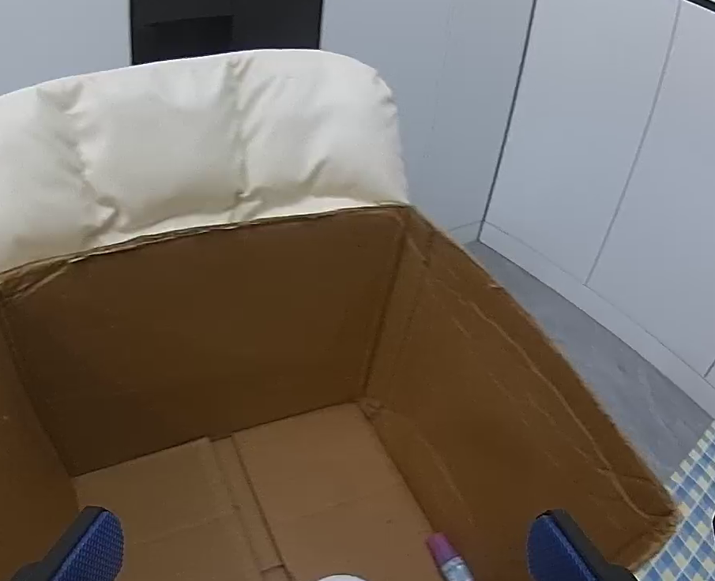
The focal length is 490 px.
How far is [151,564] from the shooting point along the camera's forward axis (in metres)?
0.303

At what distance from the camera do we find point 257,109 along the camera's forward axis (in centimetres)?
47.8

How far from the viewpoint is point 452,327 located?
34.0 centimetres

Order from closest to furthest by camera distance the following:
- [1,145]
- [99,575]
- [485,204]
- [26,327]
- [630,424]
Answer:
[99,575], [26,327], [1,145], [630,424], [485,204]

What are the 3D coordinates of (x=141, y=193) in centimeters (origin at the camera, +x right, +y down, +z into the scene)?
(-20.8, -10.1, 43.6)

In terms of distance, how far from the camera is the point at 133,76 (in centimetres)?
41.5

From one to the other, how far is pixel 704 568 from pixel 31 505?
55.0 cm

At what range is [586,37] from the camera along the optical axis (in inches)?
44.79

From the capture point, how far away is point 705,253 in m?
1.065

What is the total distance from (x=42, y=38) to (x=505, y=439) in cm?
78.4

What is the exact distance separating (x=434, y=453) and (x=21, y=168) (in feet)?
1.446

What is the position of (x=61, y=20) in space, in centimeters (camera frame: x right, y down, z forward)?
(-42.5, -43.3, 54.9)

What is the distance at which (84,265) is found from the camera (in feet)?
0.843

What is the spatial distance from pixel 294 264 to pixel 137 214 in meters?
0.212

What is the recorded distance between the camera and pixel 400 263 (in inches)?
14.87

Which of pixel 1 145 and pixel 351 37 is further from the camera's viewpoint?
pixel 351 37

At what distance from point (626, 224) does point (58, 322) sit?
139.3 cm

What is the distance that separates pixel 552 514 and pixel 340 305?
292mm

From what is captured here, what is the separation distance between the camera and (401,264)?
37.6 centimetres

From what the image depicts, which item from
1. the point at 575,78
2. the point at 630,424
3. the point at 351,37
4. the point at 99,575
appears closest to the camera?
the point at 99,575

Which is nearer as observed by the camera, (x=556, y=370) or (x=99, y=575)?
(x=99, y=575)

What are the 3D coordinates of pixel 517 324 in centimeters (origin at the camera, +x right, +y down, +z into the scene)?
(9.6, 1.8, 28.0)

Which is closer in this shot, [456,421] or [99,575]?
[99,575]
